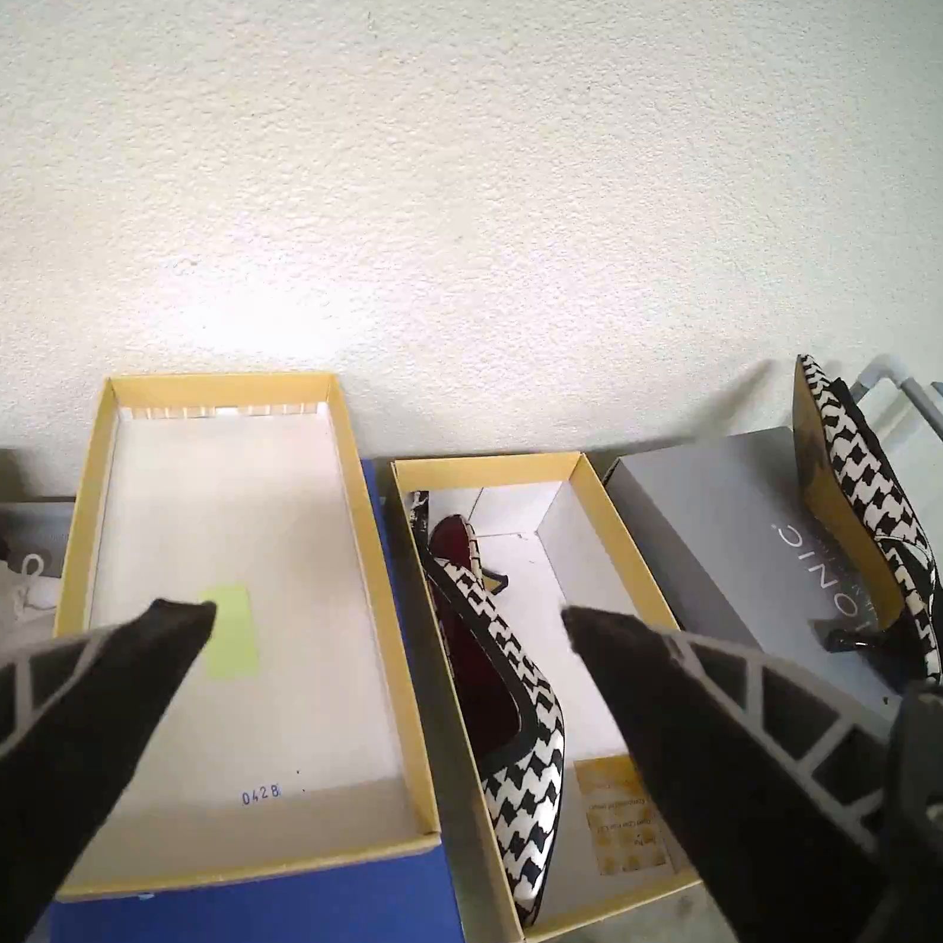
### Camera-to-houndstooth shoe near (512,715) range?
About 30.7 cm.

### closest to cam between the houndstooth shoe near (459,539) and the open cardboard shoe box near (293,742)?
The open cardboard shoe box is in front.

